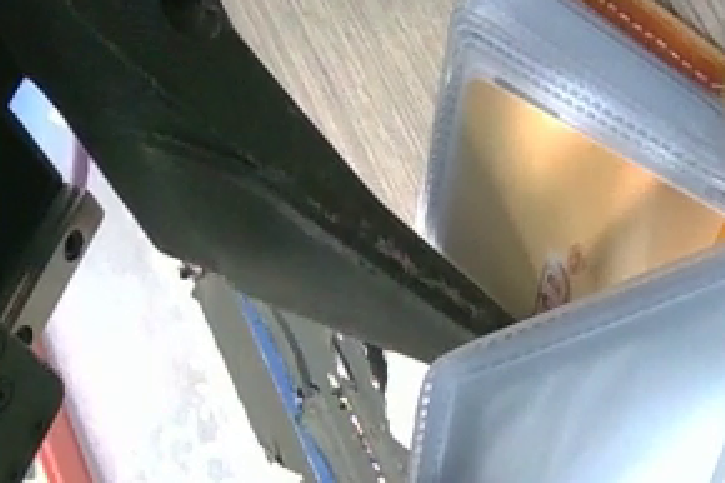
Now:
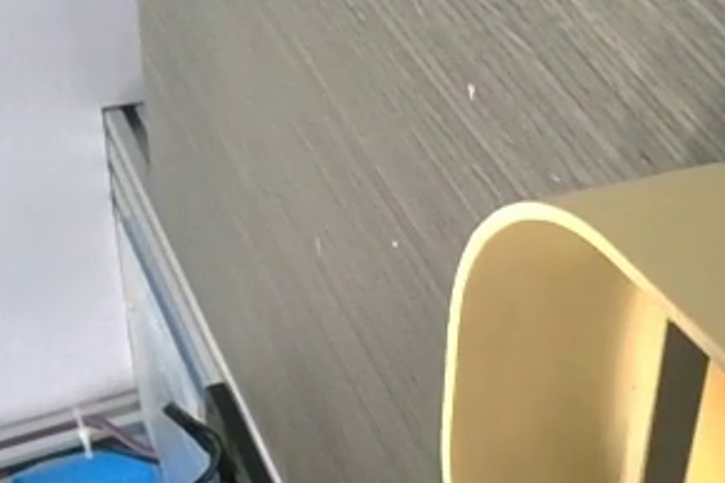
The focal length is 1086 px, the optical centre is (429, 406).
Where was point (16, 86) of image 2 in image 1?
out of view
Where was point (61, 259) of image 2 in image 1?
out of view
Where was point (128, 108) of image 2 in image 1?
out of view
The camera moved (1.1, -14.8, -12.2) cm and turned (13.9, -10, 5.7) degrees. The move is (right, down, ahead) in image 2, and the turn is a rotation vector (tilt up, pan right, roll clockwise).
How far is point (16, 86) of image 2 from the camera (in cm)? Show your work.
Same point in image 1: out of view, so can't triangulate
Estimated depth ≈ 61.7 cm
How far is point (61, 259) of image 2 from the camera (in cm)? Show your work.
Same point in image 1: out of view, so can't triangulate
Estimated depth ≈ 73.7 cm
